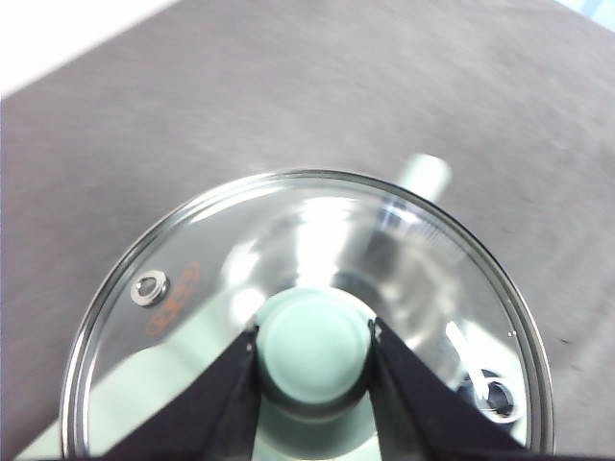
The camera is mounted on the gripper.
the point at (93, 18) depth from viewpoint: 529 millimeters
measured distance the point at (52, 131) to the point at (7, 57): 92 millimeters
the point at (52, 131) depth from viewpoint: 487 millimeters
